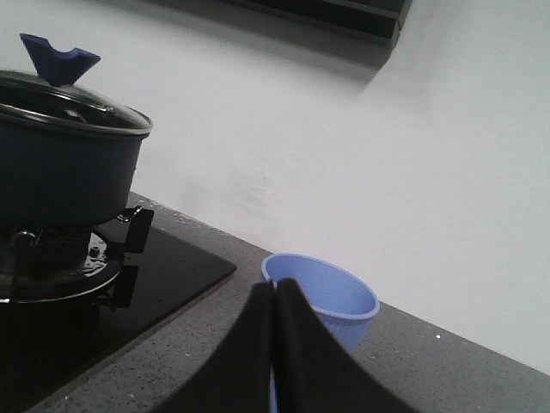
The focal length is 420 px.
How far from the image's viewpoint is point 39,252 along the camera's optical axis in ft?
1.10

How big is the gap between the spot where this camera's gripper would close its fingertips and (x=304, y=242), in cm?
46.4

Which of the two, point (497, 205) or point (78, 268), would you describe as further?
point (497, 205)

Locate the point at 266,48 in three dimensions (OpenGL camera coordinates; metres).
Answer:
(-0.007, 0.196, -0.563)

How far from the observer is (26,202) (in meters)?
0.30

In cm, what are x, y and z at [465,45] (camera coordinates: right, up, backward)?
(21.7, 17.0, -48.0)

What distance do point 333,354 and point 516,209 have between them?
1.605ft

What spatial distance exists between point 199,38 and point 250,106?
121mm

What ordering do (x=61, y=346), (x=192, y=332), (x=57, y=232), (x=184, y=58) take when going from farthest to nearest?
(x=184, y=58) → (x=192, y=332) → (x=57, y=232) → (x=61, y=346)

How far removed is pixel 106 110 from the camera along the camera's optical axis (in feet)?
1.27

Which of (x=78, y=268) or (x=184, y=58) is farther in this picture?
(x=184, y=58)

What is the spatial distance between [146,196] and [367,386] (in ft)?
2.06

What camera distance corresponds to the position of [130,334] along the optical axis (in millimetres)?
335

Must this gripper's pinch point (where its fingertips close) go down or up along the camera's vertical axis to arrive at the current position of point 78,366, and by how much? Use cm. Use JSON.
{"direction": "down", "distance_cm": 8.3}

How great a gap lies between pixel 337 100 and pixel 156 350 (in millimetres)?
362

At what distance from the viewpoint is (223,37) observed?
0.58 m

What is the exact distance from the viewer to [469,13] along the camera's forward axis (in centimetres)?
47.3

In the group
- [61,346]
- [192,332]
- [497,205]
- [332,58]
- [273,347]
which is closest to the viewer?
[273,347]

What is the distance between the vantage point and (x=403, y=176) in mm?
522

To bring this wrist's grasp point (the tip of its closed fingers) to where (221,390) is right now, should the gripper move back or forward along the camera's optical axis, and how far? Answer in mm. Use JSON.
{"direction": "back", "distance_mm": 52}

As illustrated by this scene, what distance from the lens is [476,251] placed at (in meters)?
0.51

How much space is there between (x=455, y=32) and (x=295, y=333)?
19.45 inches

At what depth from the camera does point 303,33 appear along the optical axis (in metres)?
0.54

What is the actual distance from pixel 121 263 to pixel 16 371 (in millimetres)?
158

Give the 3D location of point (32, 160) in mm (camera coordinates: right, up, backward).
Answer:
(-166, 25, -295)

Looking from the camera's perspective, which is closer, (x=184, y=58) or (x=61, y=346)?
(x=61, y=346)

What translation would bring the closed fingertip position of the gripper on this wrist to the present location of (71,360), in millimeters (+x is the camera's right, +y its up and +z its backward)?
(-140, -80, -175)
